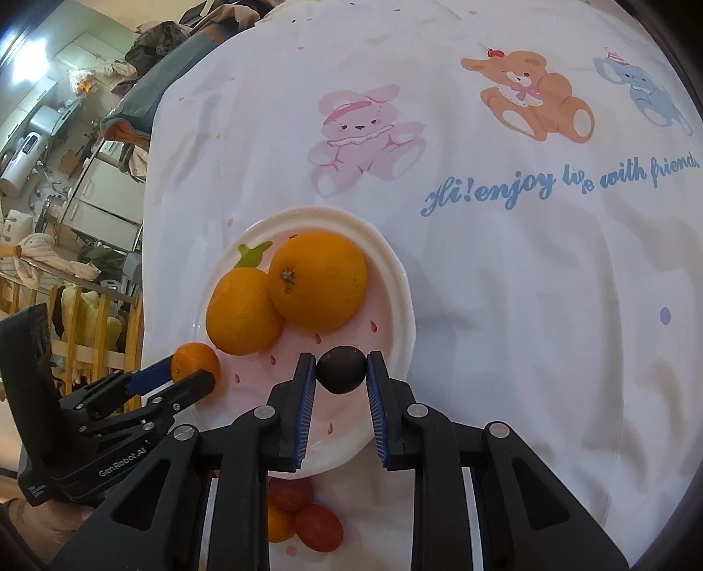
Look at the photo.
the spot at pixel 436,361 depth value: 13.8 centimeters
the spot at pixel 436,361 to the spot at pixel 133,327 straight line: 153.8 centimeters
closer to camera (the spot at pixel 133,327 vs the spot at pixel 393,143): the spot at pixel 393,143
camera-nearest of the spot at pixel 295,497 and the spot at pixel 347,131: the spot at pixel 295,497
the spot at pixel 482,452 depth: 6.1 centimeters
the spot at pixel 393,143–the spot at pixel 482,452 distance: 21.3 centimeters
